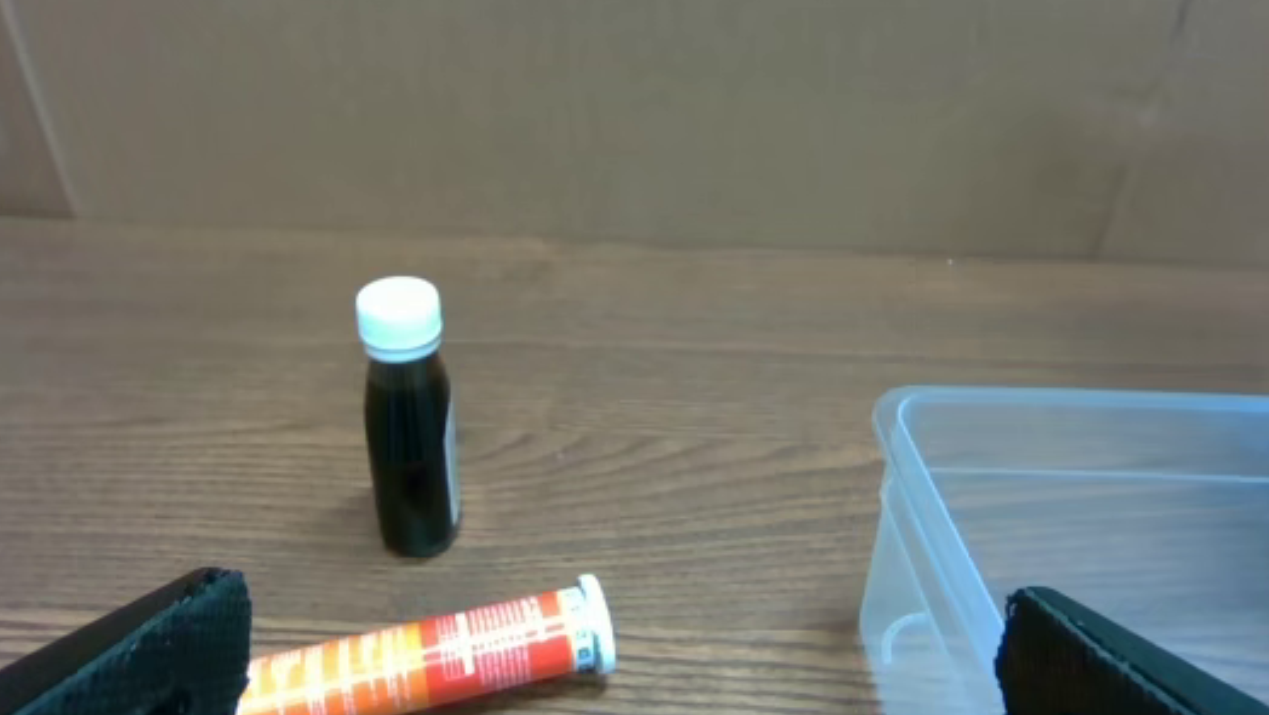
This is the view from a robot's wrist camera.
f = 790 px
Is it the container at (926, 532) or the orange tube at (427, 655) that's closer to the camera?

The container sits closer.

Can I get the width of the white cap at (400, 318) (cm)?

2.9 cm wide.

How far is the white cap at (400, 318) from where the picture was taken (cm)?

Close to 28.0 cm.

